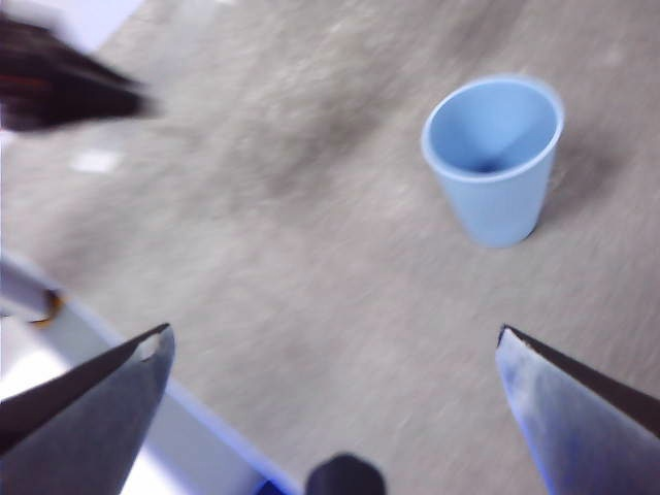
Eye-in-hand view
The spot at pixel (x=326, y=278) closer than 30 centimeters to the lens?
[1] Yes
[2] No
2
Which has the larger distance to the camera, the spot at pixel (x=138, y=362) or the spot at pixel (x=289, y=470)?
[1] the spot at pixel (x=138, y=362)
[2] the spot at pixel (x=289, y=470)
2
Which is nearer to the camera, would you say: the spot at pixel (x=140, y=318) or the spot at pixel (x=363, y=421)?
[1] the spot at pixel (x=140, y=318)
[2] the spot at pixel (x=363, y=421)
2
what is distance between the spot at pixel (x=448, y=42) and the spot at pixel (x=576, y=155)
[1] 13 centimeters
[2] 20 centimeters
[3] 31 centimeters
2
